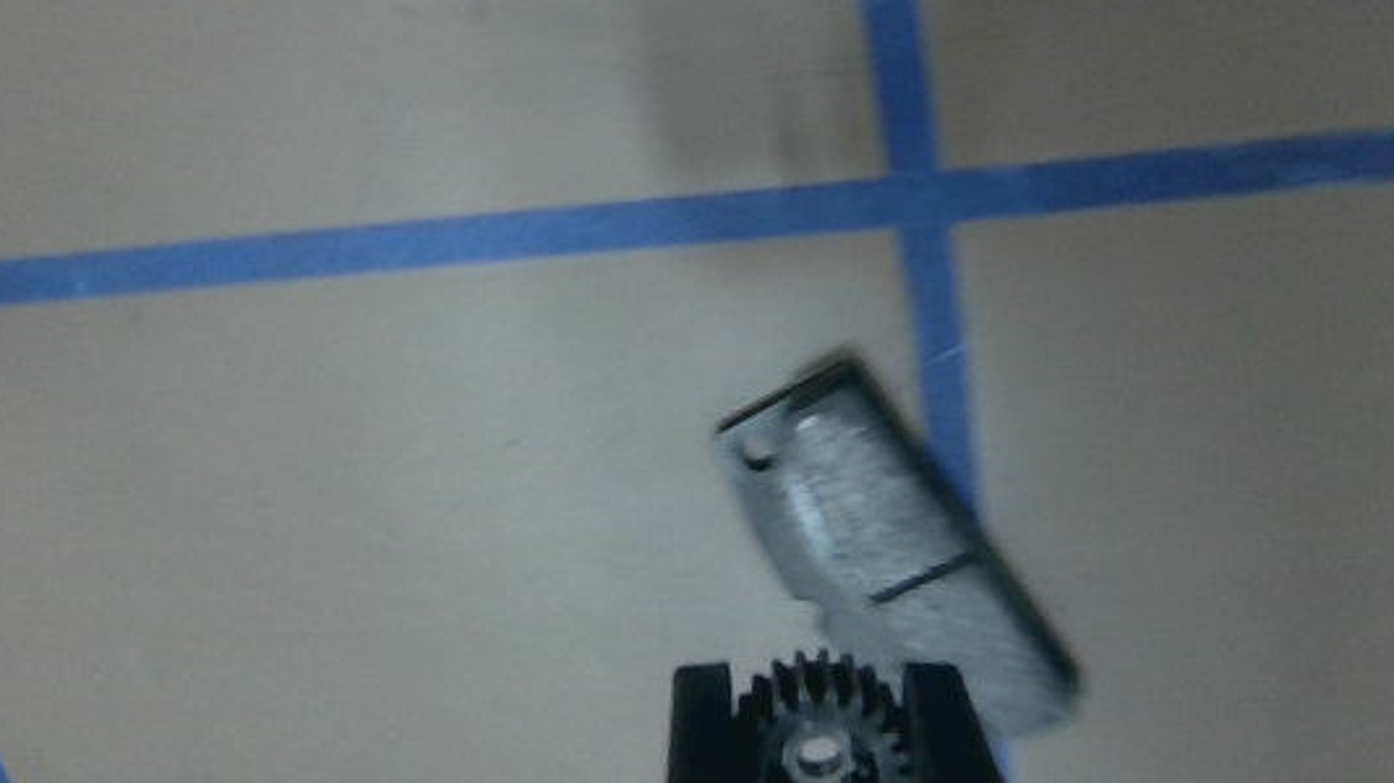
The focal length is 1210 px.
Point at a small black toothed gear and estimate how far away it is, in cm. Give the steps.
Location: (823, 739)
Edges: (743, 753), (905, 746)
Size in pixels = sqrt((905 - 743)**2 + (753 - 746)**2) = 162 px
Actual size ~ 1.8 cm
Depth = focal length * actual size / size in pixels = 1210 * 1.8 / 162 = 13.4 cm
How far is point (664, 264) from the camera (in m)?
0.232
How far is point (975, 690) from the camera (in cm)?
24.8
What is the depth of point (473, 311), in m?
0.239
